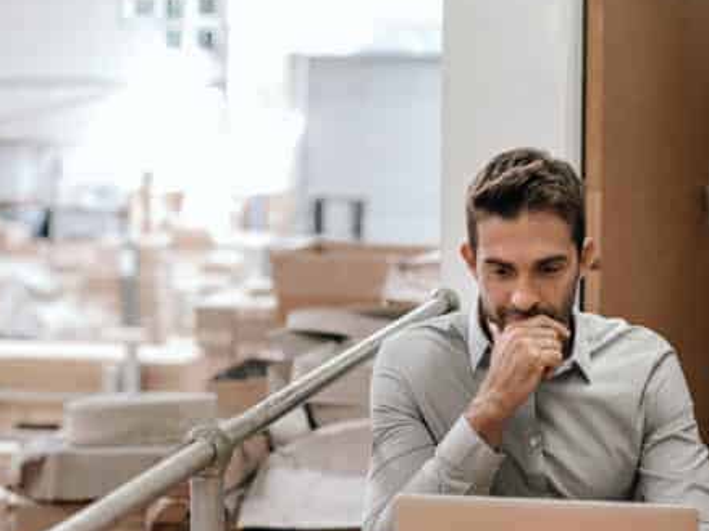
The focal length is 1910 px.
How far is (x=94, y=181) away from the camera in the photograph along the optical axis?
17.2 meters

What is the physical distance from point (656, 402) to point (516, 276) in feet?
0.91

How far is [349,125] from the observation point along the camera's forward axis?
15899mm

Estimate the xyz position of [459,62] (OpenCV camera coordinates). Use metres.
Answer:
(0.24, -0.46, 4.37)

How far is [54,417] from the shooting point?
8.36 metres

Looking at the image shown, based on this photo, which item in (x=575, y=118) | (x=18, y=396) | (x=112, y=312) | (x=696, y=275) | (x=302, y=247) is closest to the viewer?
(x=575, y=118)

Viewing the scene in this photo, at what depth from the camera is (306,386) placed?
2898 mm

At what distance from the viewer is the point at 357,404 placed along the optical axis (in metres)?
4.81

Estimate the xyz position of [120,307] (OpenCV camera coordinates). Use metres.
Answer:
(-1.50, 0.27, 12.19)

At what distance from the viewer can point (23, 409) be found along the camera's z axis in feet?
27.5

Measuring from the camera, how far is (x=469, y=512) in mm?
2088

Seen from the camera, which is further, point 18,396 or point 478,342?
point 18,396

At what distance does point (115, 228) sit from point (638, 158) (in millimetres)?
11733

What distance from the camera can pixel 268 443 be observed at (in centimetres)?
461

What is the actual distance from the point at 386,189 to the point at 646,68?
35.3 ft

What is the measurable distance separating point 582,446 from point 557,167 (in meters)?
0.41

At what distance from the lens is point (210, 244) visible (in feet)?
41.7

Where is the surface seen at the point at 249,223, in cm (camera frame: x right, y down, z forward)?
(-88, -35, 1601)

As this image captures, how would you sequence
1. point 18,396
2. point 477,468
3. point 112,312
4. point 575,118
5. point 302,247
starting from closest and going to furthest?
point 477,468
point 575,118
point 302,247
point 18,396
point 112,312

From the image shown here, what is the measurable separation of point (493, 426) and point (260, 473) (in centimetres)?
180

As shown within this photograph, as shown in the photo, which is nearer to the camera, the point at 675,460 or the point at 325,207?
the point at 675,460

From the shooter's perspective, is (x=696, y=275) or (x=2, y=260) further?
(x=2, y=260)

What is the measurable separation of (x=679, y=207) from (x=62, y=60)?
12.9m
